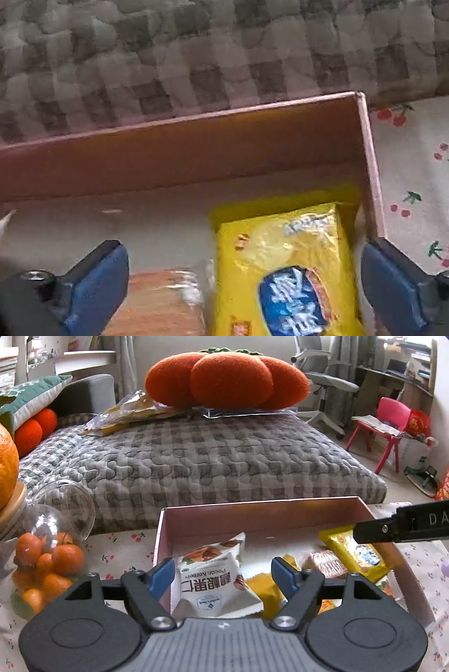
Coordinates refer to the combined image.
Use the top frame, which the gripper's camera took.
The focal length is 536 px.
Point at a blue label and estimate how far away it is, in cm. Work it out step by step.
Pixel: (291, 294)
Edges: (262, 320), (320, 294)
Apparent size = sqrt((320 - 262)**2 + (320 - 294)**2) = 64 px
True size ~ 2.3 cm
Depth = focal length * true size / apparent size = 536 * 2.3 / 64 = 19.3 cm
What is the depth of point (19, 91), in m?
0.281
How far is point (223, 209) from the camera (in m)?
0.221
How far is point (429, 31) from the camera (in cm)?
24.4
